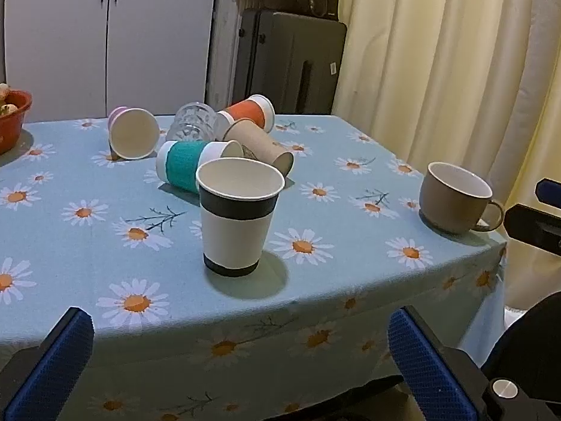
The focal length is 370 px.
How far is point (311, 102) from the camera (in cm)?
145.9
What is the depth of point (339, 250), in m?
0.391
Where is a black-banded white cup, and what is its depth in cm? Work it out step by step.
Location: (239, 193)
Endpoints: (210, 269), (247, 159)
Size in pixels = √((247 - 210)² + (269 - 159)²) = 116 px
Actual size ≈ 10.6 cm
Distance = focal length × actual size / size in pixels = 370 × 10.6 / 116 = 33.8 cm
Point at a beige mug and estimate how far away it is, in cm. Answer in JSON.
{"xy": [455, 198], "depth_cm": 40.8}
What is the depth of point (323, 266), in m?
0.363
